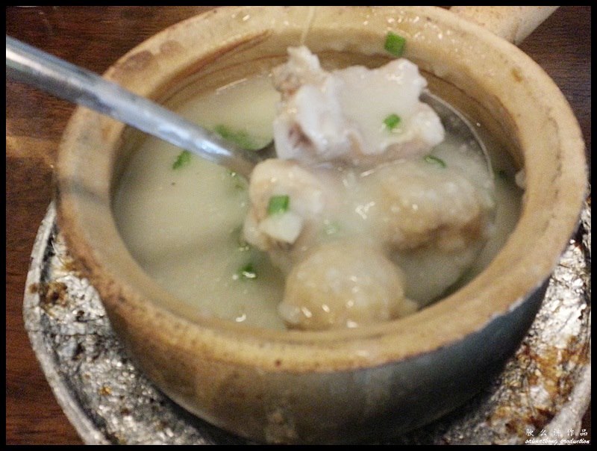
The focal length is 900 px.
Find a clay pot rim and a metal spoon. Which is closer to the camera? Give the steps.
Clay pot rim: pixel (378, 335), depth ≈ 23.5 cm
Metal spoon: pixel (163, 118), depth ≈ 27.9 cm
Depths: 23.5 < 27.9
Closer: clay pot rim
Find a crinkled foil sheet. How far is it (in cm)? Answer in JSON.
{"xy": [153, 417], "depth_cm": 29.3}
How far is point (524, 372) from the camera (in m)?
0.298
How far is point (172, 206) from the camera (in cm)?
31.1
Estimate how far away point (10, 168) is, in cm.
39.5
